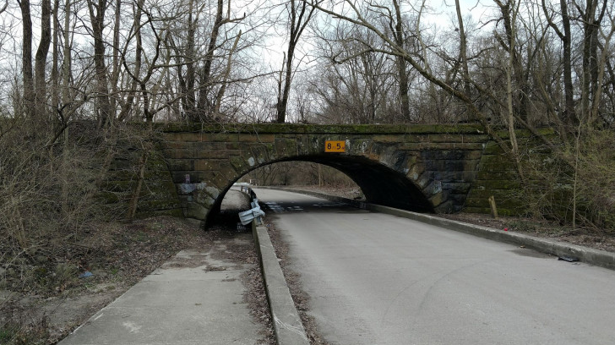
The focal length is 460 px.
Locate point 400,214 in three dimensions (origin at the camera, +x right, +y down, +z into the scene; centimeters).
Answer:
(313, 141, 1544)

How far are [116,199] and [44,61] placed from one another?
12.5ft

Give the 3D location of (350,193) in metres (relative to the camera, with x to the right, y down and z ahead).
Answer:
(3.19, 1.55, 34.23)

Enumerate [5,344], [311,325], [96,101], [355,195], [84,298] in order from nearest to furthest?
[5,344] < [311,325] < [84,298] < [96,101] < [355,195]

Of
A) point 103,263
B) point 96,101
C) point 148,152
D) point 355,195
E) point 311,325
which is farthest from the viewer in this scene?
point 355,195

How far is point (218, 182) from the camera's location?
13.5m

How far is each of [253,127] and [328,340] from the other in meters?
10.3

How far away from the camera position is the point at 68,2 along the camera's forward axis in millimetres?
10362

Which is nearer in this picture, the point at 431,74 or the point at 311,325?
the point at 311,325

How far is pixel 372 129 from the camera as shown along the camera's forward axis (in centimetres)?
1504

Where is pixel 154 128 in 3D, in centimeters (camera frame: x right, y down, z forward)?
(-419, -119, 1250)

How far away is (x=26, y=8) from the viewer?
38.9 ft

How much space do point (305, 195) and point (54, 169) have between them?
27311 millimetres

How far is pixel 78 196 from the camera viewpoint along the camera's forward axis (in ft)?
27.1

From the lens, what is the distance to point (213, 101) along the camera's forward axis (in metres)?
13.5

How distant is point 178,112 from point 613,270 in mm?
10827

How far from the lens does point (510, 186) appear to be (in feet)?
48.7

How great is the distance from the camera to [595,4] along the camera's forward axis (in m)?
14.6

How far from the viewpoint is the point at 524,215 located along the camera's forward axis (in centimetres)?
1378

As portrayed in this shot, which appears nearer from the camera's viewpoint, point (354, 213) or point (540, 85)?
point (540, 85)

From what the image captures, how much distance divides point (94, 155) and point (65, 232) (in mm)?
3156

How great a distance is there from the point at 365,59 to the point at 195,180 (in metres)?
18.6

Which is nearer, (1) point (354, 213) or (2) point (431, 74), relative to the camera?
(2) point (431, 74)
